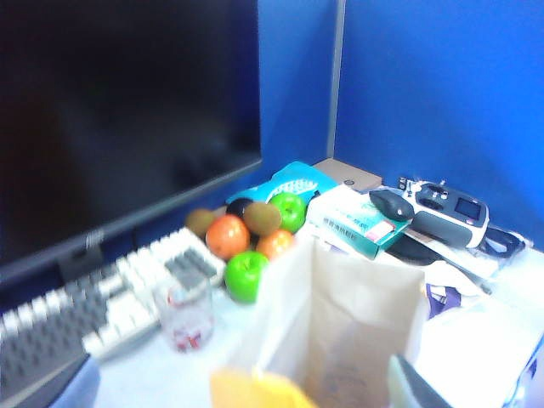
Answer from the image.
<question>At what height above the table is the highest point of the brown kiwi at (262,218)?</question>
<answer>Its top is 11.8 cm up.</answer>
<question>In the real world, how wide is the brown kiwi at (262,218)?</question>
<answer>About 5.9 cm, judging by the image.</answer>
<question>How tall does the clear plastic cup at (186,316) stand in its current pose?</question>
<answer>It stands 8.9 cm high.</answer>
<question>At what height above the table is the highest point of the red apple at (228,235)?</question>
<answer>It reaches 9.5 cm.</answer>
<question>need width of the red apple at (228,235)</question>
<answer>Just about 7.3 cm.</answer>
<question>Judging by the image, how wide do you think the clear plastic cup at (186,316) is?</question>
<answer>Looks like 7.3 cm.</answer>
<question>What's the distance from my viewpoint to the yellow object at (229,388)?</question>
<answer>Approximately 23.2 cm.</answer>
